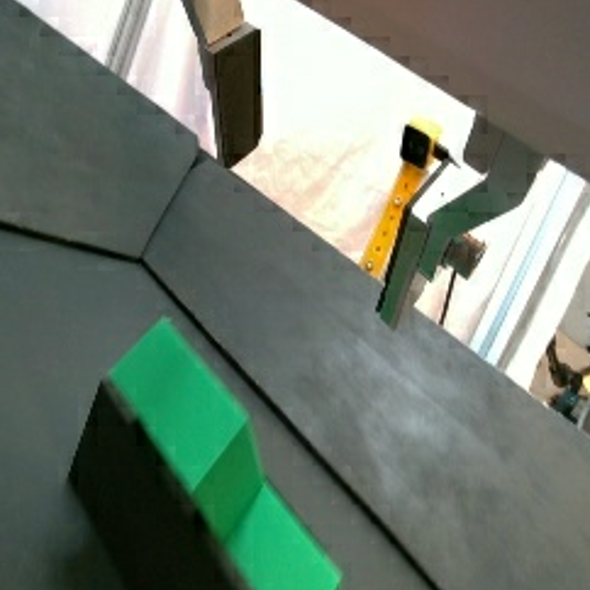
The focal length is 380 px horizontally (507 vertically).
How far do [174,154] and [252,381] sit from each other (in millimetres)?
337

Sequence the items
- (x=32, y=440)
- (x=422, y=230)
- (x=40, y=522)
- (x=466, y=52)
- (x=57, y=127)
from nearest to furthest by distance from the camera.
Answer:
(x=466, y=52)
(x=422, y=230)
(x=40, y=522)
(x=32, y=440)
(x=57, y=127)

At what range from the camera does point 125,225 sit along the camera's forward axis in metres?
0.516

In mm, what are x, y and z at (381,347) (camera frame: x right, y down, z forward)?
(102, 46, 452)

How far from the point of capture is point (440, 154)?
51.6cm

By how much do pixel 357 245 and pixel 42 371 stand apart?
0.453 meters

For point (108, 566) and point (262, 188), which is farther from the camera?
point (262, 188)

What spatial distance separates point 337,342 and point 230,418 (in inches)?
12.25

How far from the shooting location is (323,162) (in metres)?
0.642

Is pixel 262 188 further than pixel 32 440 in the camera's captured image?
Yes

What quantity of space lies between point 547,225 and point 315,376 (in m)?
0.322

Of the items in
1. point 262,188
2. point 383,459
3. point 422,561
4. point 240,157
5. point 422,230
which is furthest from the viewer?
point 262,188

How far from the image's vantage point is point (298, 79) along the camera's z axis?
2.219 feet

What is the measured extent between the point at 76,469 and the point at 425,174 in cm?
49.0

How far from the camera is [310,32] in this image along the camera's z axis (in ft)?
2.219

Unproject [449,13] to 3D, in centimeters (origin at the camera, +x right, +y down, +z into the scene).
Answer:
(2.5, -3.4, 6.2)

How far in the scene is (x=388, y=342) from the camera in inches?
17.93

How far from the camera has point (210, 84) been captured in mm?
138

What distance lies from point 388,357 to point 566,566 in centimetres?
20.8

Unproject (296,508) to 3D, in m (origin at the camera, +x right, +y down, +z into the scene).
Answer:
(0.001, 0.130, 0.309)

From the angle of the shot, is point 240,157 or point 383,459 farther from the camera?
point 383,459

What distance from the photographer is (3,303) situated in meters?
0.294

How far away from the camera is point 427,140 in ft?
1.658
